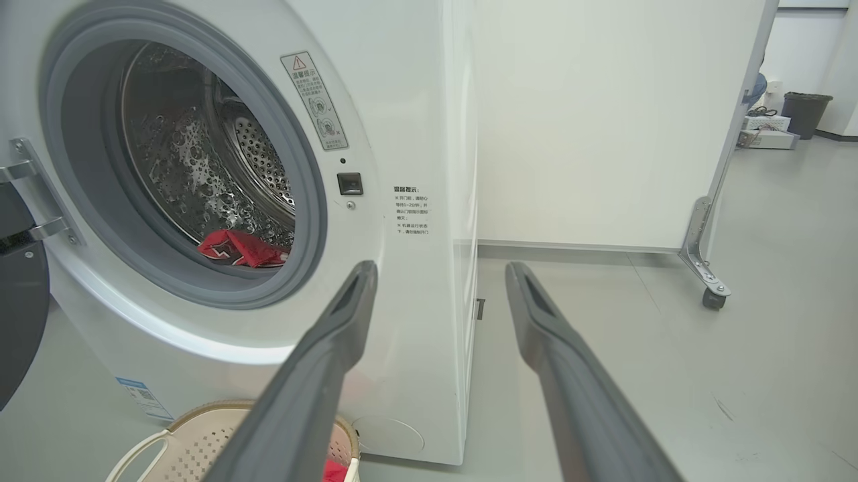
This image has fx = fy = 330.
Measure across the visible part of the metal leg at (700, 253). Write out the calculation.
True size ≈ 23.9 cm
Opposite edges: (692, 212), (711, 307)
Size in pixels = √((711 − 692)² + (307 − 212)²) = 97 px
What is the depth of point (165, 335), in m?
0.416
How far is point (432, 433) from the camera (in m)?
0.425
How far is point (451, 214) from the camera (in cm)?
26.9
